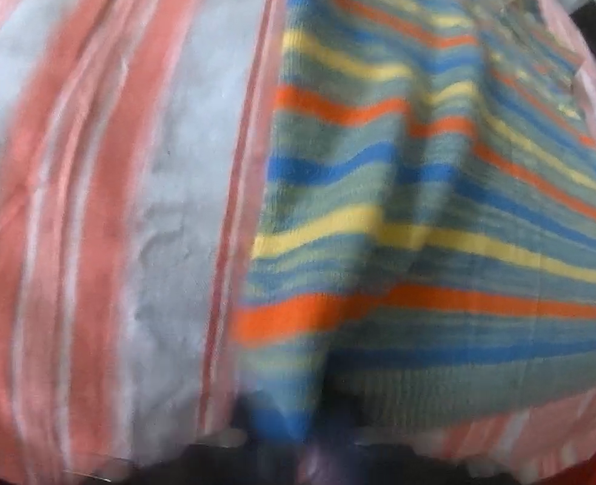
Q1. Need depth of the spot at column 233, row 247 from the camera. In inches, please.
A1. That's 5.2 inches.

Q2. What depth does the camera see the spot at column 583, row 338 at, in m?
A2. 0.182 metres, roughly.

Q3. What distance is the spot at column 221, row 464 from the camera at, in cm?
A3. Roughly 7.8 centimetres.

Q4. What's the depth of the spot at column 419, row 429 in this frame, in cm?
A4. The camera is 13.8 centimetres from the spot at column 419, row 429.

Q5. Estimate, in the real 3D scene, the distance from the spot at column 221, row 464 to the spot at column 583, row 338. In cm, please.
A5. roughly 22.6 centimetres

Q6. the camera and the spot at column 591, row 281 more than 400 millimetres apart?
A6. No.

